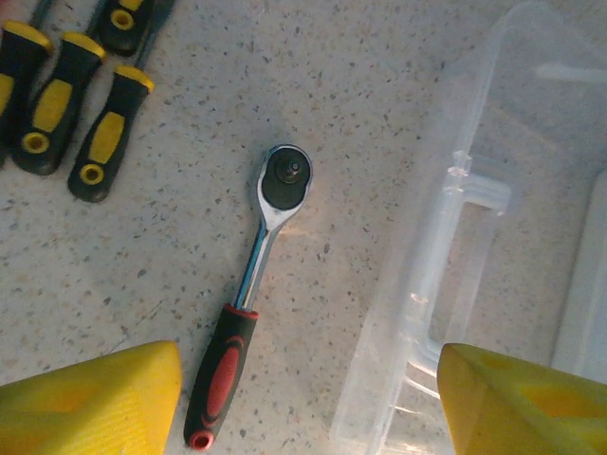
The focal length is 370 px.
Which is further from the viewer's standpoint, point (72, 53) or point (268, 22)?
point (268, 22)

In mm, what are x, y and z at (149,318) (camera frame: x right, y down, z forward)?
(-72, 43, 172)

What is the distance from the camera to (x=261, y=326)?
191mm

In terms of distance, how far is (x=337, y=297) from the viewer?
20.7 cm

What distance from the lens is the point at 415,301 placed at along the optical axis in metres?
0.164

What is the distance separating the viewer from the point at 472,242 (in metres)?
0.239

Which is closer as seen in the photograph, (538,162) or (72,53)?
(72,53)

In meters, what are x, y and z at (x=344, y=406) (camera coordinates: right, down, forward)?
(0.023, 0.101, 0.207)

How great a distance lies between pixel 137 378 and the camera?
2.84 inches

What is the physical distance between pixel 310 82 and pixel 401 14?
78 millimetres

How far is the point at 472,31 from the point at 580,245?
7.04 inches

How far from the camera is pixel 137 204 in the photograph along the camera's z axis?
0.170 metres

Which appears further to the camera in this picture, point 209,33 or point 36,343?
point 209,33

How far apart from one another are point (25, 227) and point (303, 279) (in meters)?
0.129

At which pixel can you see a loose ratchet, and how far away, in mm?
(248,294), 178 mm

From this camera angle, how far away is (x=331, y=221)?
0.205 meters

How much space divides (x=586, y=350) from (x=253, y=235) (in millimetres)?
273

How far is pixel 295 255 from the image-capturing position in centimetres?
19.8
